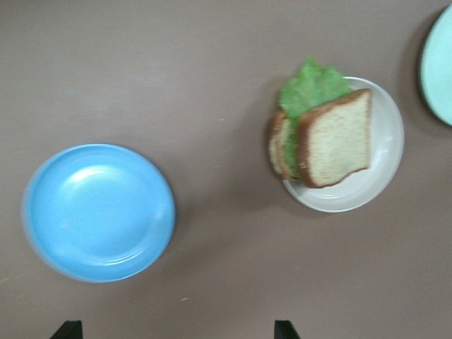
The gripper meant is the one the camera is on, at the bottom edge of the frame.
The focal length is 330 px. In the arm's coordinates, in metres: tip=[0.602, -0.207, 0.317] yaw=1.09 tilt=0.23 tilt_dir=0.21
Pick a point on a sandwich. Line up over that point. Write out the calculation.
Sandwich: at (319, 141)
Where the gripper would land: (160, 192)
Gap right in the picture ≈ 0.201 m
Gap up in the picture ≈ 0.070 m
Picture right, in the arm's axes = (cos(yaw), sin(yaw)) = (cos(1.09), sin(1.09)) = (0.462, 0.887)
Picture up, in the arm's axes = (-sin(yaw), cos(yaw)) = (-0.887, 0.462)
Move = gap right × picture right + gap up × picture up = 0.201 × (0.462, 0.887) + 0.070 × (-0.887, 0.462) = (0.031, 0.211) m
Goal = tip + move = (0.602, -0.207) + (0.031, 0.211) = (0.633, 0.004) m
Length of the move = √(0.031² + 0.211²) = 0.213 m
Lined up to begin with (within 0.02 m)? 0.213 ≥ 0.02, so no
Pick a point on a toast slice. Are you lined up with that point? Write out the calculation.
Toast slice: at (334, 130)
Where the gripper would land: (160, 192)
Gap right in the picture ≈ 0.226 m
Gap up in the picture ≈ 0.084 m
Picture right, in the arm's axes = (cos(yaw), sin(yaw)) = (cos(1.09), sin(1.09)) = (0.462, 0.887)
Picture up, in the arm's axes = (-sin(yaw), cos(yaw)) = (-0.887, 0.462)
Move = gap right × picture right + gap up × picture up = 0.226 × (0.462, 0.887) + 0.084 × (-0.887, 0.462) = (0.030, 0.239) m
Goal = tip + move = (0.602, -0.207) + (0.030, 0.239) = (0.632, 0.032) m
Length of the move = √(0.030² + 0.239²) = 0.241 m
Lined up (within 0.02 m)? 0.241 ≥ 0.02, so no
